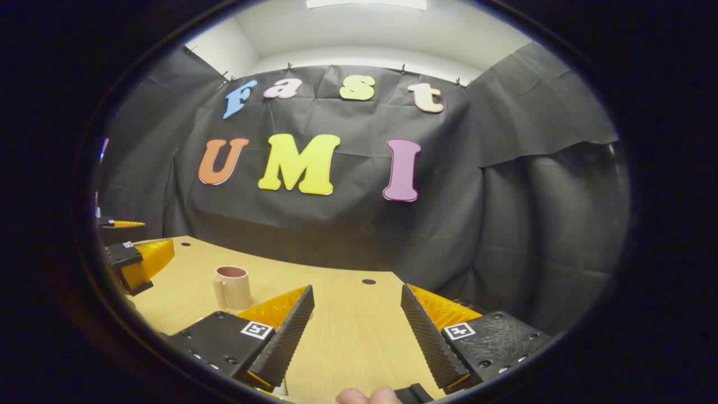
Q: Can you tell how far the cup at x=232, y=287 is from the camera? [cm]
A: Estimated at 27.1 cm.
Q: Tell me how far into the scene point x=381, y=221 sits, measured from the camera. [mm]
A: 750 mm, roughly.
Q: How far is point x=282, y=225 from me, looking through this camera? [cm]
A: Point x=282, y=225 sits about 71.8 cm away.
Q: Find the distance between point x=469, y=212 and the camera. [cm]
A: 69.9 cm from the camera.
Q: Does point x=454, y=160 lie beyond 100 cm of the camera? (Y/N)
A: N.
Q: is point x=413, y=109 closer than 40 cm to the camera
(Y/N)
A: N.
